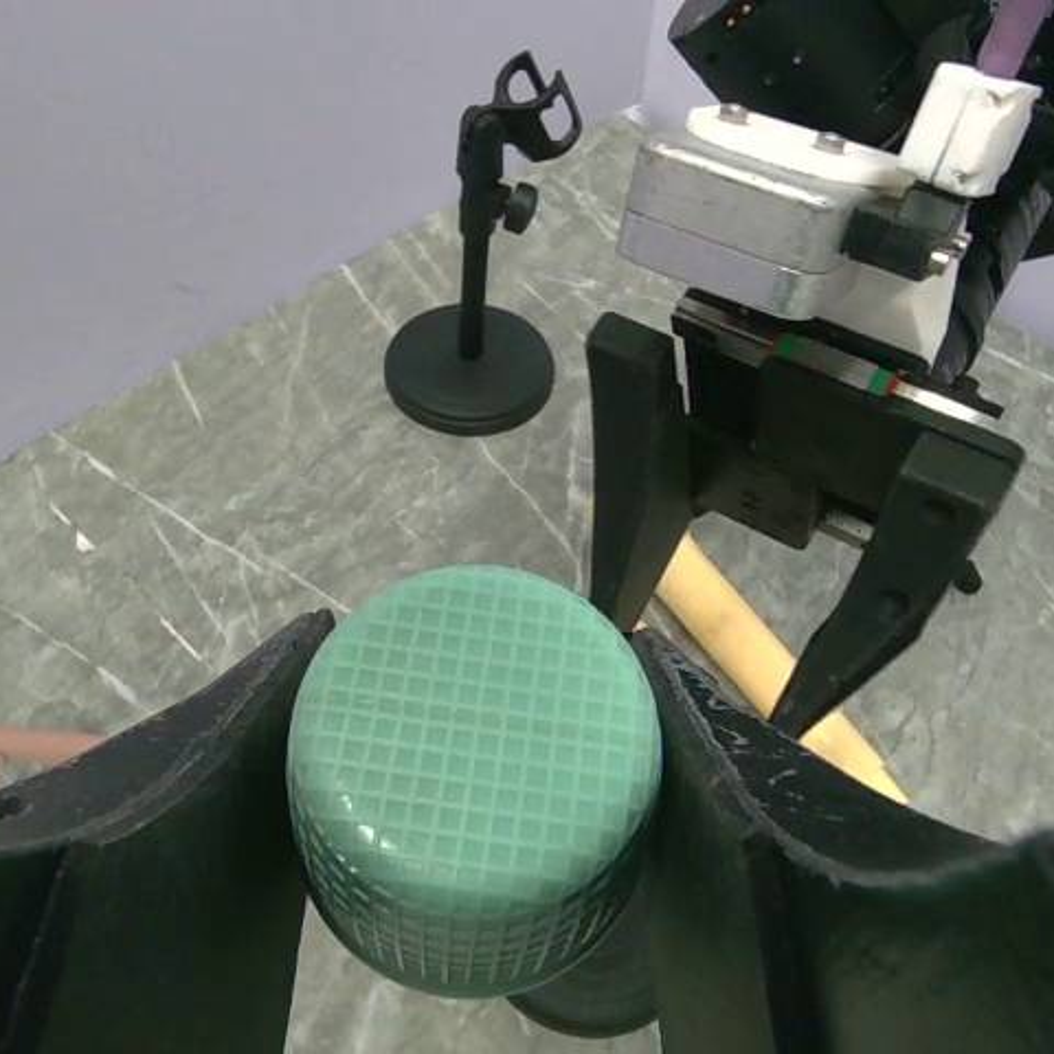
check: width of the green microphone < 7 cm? yes
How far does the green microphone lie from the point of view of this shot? 8.9 cm
